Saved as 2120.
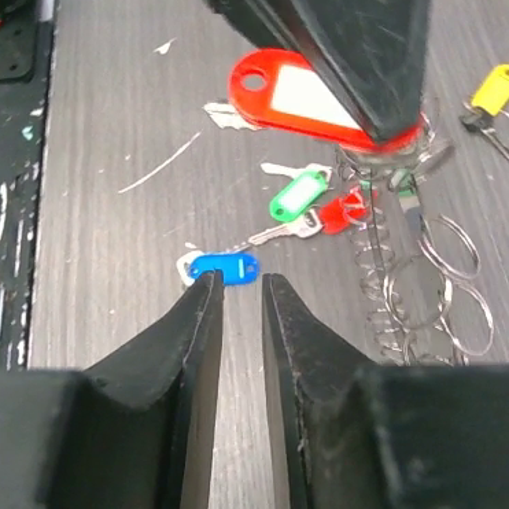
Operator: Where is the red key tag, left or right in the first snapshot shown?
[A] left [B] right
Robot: [B]
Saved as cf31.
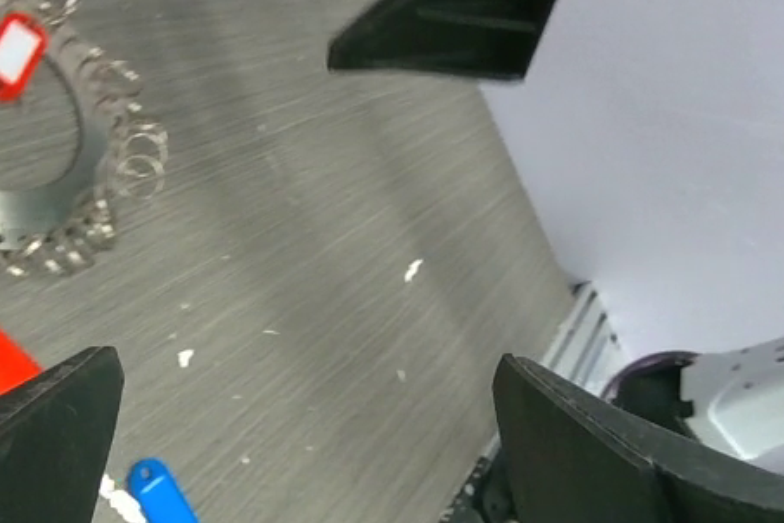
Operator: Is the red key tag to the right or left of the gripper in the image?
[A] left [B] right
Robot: [A]
